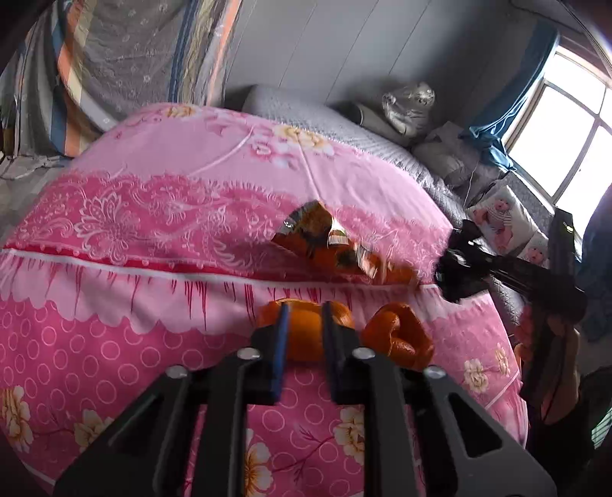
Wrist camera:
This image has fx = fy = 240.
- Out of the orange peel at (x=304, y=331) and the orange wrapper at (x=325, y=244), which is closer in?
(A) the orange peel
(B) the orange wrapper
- (A) the orange peel
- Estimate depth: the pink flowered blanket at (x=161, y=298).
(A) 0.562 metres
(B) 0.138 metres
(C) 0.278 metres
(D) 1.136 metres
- (B) 0.138 metres
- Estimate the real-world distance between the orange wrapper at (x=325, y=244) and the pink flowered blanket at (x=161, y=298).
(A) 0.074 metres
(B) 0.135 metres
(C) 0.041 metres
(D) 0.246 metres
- (B) 0.135 metres
